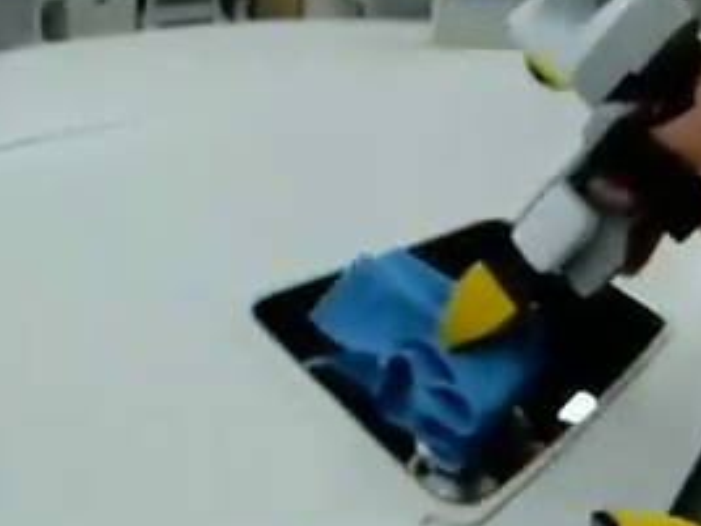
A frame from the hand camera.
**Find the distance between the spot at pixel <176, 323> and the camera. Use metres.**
Somewhere near 0.286 metres.

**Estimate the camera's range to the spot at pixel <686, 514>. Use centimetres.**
Approximately 21.0 centimetres.

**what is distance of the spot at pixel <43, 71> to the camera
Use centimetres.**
74.8 centimetres from the camera.

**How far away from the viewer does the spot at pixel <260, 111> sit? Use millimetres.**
Around 615 millimetres.

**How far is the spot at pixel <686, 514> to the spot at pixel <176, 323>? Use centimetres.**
I'd say 28.3 centimetres.

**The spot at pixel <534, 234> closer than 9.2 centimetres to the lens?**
No.

